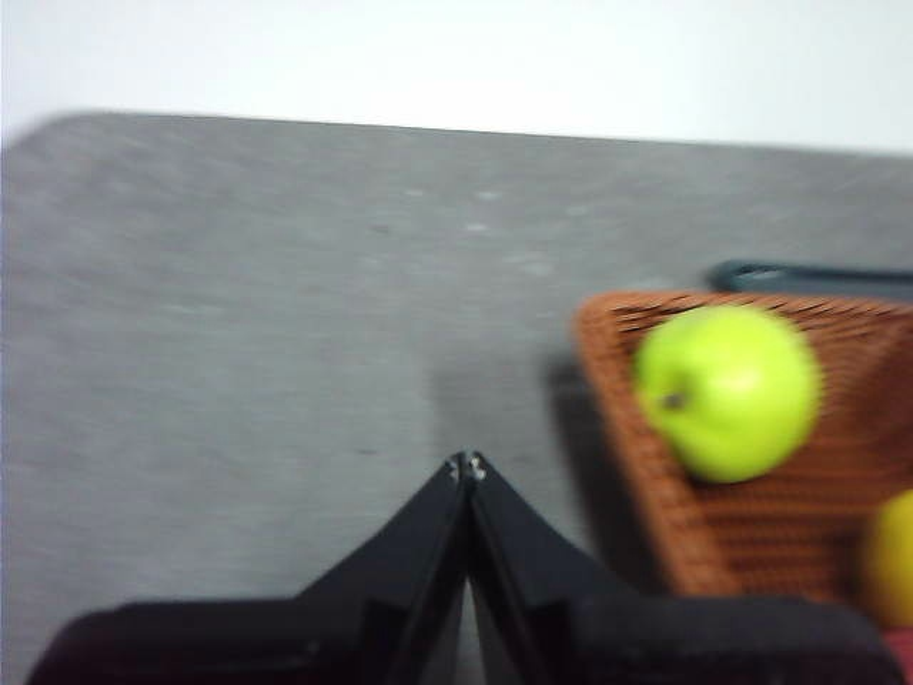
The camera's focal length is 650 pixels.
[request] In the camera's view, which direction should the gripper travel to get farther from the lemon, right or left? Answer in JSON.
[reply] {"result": "left"}
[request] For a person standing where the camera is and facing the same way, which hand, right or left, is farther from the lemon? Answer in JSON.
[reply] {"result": "left"}
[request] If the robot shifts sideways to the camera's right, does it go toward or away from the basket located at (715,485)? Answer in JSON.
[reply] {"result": "toward"}
